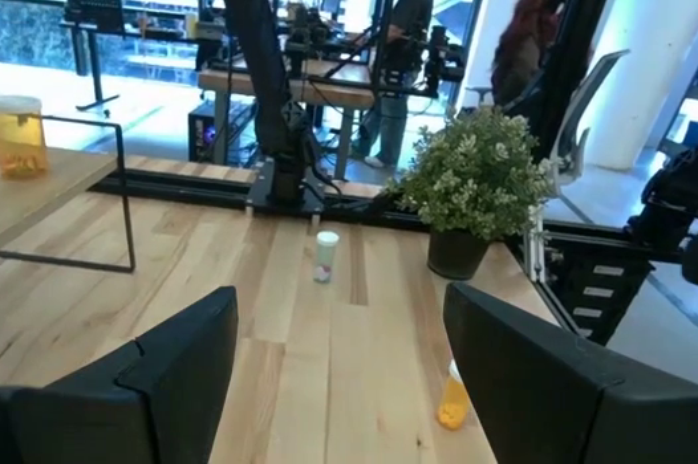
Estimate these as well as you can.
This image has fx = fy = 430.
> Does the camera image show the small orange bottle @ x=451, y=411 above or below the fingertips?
Below
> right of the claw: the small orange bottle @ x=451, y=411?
Yes
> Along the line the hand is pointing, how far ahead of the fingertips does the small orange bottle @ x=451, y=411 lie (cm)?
19.4
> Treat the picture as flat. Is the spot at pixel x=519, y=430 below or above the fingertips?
Below
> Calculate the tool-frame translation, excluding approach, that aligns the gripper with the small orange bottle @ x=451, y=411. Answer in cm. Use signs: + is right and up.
(11.7, -21.5)
